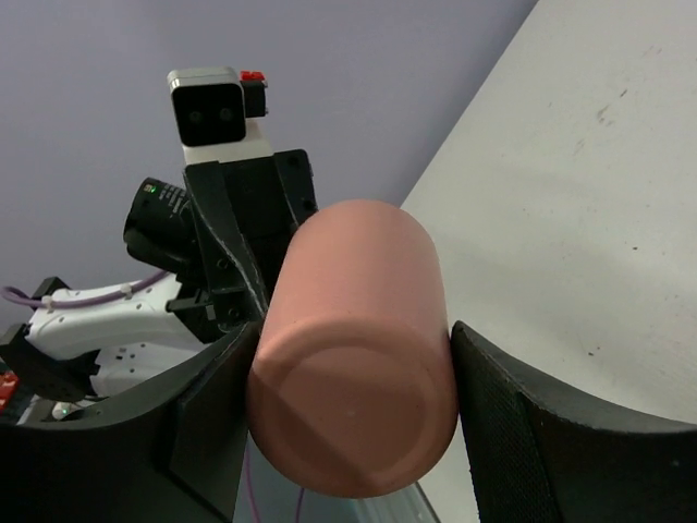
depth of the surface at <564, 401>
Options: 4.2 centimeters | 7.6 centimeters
7.6 centimeters
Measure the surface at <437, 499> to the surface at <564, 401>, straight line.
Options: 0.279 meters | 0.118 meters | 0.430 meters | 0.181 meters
0.430 meters
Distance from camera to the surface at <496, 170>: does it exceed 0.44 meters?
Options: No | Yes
Yes
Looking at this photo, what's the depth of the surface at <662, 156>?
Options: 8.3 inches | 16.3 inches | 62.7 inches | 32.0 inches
16.3 inches
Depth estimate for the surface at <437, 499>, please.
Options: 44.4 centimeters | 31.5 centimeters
44.4 centimeters
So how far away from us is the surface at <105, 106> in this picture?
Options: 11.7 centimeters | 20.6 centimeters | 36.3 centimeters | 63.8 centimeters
63.8 centimeters
